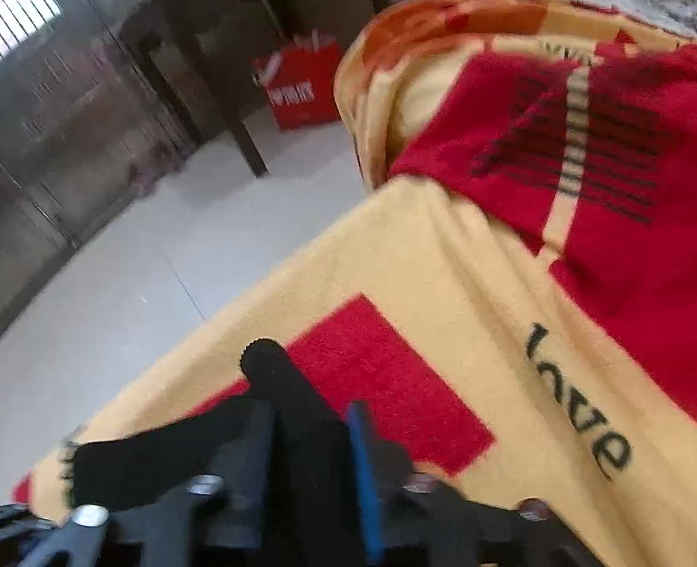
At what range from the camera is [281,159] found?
136.8cm

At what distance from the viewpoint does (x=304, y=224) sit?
108.1cm

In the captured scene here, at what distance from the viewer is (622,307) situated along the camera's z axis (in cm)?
12.4

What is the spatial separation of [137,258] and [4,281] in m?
1.034

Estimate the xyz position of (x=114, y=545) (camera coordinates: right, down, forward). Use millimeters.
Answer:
(-45, 52, 52)

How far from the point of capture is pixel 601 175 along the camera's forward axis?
14.8 cm

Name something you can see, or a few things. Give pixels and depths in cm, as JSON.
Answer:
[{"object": "red bag", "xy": [301, 86], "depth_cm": 132.4}, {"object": "blanket", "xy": [517, 340], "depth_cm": 12.3}]

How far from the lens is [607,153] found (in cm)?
14.4

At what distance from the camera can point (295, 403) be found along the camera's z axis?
13.2 cm

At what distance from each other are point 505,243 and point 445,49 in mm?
239

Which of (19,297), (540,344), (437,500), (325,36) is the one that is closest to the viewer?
(437,500)

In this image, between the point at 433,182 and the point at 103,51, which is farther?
the point at 103,51

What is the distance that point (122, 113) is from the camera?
5.163 feet

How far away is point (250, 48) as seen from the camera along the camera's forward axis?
171.1 cm

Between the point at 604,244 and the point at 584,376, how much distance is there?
2.76 inches

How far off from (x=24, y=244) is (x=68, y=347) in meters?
0.853

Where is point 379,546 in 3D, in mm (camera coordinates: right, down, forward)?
(8, 51, 63)

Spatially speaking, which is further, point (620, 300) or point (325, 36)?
point (325, 36)
